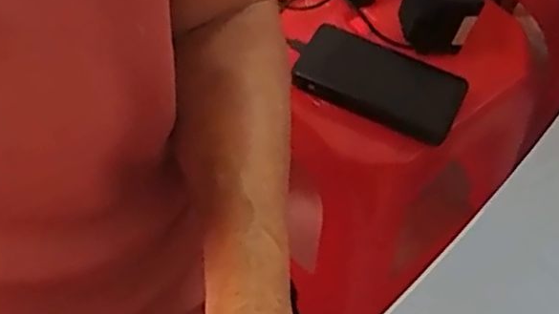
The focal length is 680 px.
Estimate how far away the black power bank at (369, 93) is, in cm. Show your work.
Edges: (298, 48), (457, 115)
True size ≈ 16.5 cm
Size in the image = √((457 − 298)² + (115 − 48)²) = 173 px
Depth = focal length × true size ÷ size in the image = 680 × 16.5 ÷ 173 = 64.9 cm
